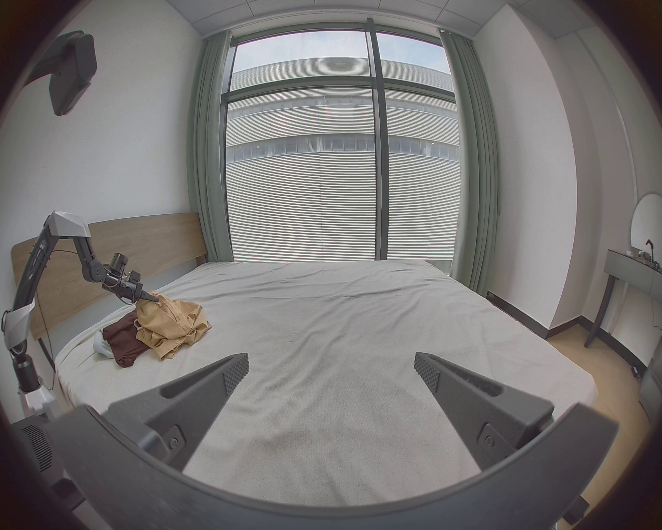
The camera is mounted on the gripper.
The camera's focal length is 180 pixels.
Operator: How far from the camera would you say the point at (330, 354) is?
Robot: Approximately 0.478 m.
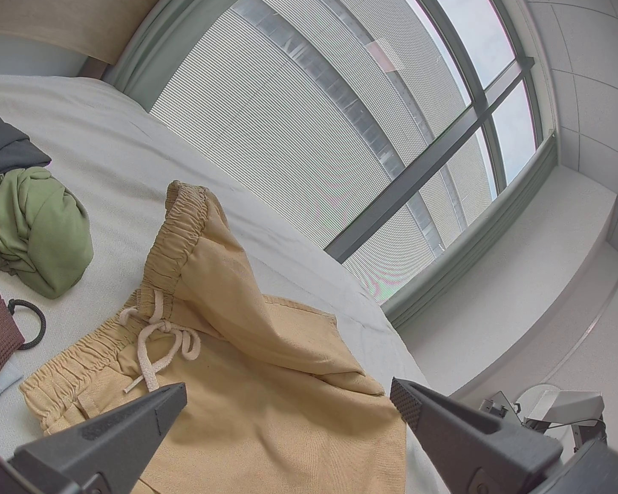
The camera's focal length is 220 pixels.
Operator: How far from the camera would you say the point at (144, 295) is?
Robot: Approximately 0.149 m.
